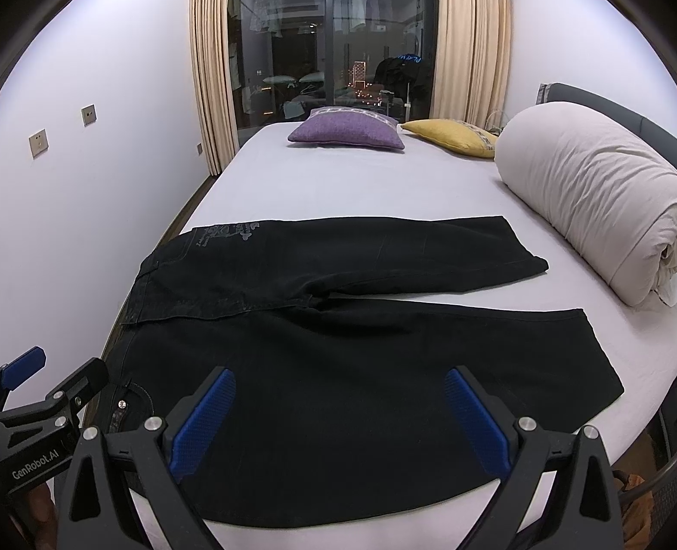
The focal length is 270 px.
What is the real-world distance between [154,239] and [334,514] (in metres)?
1.743

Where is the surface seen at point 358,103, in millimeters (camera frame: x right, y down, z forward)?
(226, -1972, 2584)

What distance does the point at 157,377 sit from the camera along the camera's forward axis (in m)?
0.263

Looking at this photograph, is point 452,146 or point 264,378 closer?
point 264,378

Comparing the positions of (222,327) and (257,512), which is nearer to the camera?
(257,512)

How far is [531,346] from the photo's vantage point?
0.999 feet

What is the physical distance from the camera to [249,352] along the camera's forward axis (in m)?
0.303

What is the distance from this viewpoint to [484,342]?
1.029 ft

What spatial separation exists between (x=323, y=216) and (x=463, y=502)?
53.5 cm

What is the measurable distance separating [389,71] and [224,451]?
125.40 inches

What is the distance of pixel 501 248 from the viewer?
0.475 metres

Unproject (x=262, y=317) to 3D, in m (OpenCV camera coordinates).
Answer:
(-0.101, 0.056, 0.340)

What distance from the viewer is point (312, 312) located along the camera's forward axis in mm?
339

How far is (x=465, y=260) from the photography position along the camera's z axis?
1.440ft

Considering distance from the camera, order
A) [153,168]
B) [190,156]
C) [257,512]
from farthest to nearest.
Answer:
1. [190,156]
2. [153,168]
3. [257,512]

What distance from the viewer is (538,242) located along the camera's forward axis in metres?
0.517

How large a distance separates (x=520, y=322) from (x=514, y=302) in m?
0.047

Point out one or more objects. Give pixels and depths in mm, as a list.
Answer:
- white bed (339,187): 658 mm
